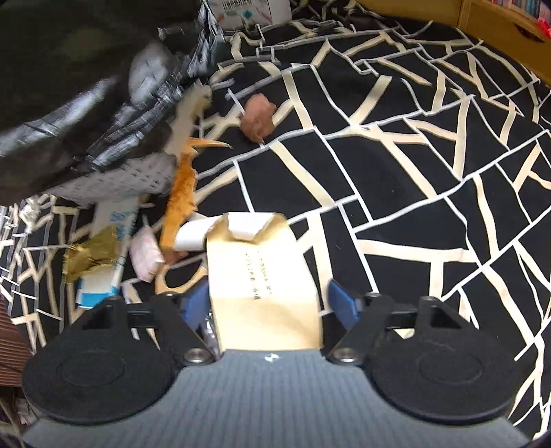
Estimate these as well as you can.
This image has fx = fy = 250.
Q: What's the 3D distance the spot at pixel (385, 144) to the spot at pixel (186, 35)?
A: 18.1 cm
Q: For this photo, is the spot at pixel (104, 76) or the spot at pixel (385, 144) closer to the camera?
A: The spot at pixel (104, 76), I think.
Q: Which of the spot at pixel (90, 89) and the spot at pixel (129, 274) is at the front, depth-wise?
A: The spot at pixel (90, 89) is closer to the camera.
